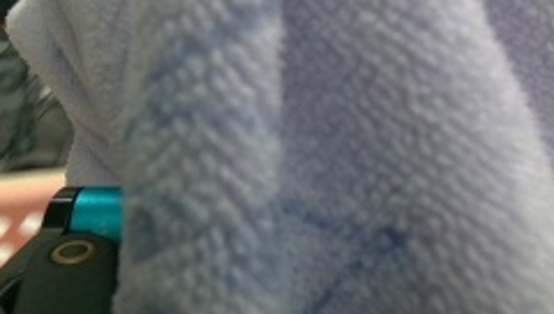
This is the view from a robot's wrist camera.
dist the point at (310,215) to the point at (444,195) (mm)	16
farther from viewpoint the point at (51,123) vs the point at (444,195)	point at (51,123)
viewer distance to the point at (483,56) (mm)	58
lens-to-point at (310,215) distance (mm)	61
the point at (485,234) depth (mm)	56
